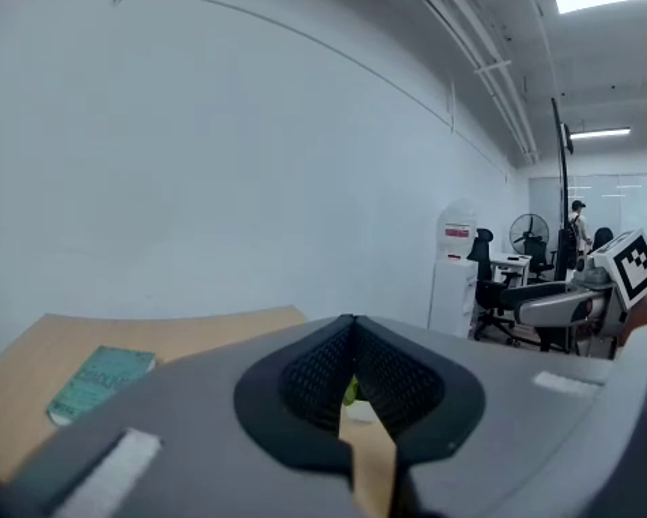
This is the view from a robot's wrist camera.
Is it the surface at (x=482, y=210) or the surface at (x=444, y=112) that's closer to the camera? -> surface at (x=444, y=112)
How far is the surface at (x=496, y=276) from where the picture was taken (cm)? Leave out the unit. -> 198
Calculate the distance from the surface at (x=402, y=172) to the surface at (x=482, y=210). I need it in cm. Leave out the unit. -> 169
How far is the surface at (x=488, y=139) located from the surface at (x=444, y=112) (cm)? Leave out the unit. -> 140
